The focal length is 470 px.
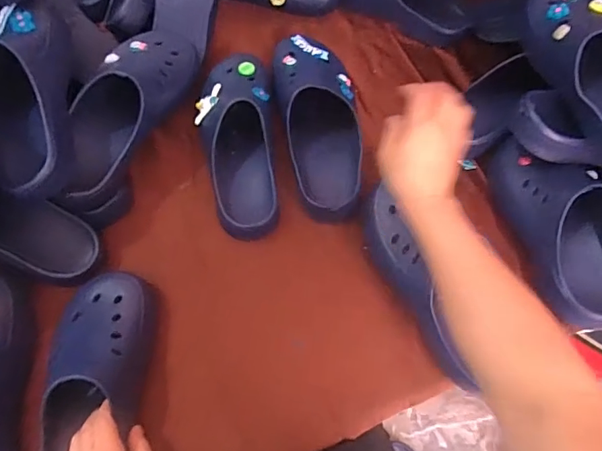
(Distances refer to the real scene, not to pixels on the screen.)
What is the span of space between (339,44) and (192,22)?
0.25m

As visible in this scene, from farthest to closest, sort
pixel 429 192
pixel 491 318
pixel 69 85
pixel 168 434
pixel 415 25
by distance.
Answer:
pixel 415 25, pixel 69 85, pixel 168 434, pixel 429 192, pixel 491 318

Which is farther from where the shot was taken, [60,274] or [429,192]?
[60,274]

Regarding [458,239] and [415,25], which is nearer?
[458,239]

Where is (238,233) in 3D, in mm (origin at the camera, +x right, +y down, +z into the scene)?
(-85, 10, 630)

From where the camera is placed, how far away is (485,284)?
399 millimetres

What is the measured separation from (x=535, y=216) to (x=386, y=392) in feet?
0.96

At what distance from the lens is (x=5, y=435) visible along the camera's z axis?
20.43 inches

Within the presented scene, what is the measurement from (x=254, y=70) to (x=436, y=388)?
50.2 cm

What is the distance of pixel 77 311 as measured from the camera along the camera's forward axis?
1.762ft

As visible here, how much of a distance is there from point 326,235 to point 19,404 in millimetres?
423

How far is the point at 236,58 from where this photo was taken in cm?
71.4

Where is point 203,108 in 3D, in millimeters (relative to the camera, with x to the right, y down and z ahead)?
(-141, -169, 674)

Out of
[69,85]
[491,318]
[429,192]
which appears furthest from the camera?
[69,85]

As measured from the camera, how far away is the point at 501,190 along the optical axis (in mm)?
654

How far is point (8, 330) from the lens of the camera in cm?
53.6

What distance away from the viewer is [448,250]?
1.402 feet

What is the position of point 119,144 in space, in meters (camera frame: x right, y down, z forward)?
(-0.243, -0.109, 0.628)

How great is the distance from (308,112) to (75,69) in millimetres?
342

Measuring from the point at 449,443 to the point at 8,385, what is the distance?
91.3cm

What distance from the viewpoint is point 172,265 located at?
2.034 feet

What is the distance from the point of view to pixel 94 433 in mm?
461
